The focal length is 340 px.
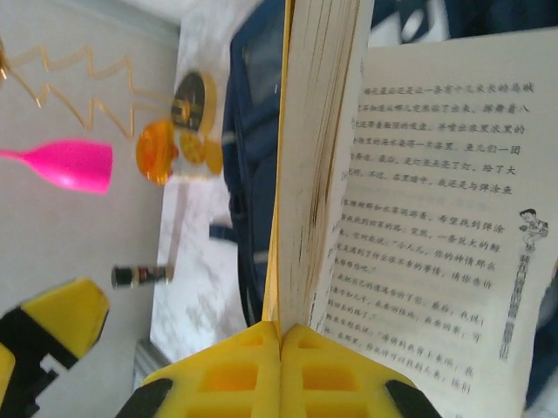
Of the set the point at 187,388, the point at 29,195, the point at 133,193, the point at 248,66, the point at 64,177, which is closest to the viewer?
the point at 187,388

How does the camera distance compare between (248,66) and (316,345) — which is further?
(248,66)

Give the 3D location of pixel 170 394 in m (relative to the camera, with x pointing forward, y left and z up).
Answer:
(0.059, 0.019, -0.032)

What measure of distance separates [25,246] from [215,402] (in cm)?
74.5

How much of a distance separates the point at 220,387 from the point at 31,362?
0.25 meters

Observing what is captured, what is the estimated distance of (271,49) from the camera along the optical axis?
1.245ft

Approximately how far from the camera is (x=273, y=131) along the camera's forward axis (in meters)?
0.37

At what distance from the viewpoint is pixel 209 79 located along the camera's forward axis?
591 mm

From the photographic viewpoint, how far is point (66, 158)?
50.6 cm

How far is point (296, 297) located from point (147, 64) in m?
0.81

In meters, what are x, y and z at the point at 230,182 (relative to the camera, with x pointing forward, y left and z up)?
(0.438, 0.061, 0.038)

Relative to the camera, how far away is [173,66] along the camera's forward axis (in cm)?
79.6

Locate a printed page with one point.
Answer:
(436, 218)

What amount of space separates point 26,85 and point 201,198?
1.286ft

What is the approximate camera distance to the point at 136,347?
79.7cm

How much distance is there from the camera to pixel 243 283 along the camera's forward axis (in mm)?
395

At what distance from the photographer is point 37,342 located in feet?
0.82

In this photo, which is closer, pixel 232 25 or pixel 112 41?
pixel 232 25
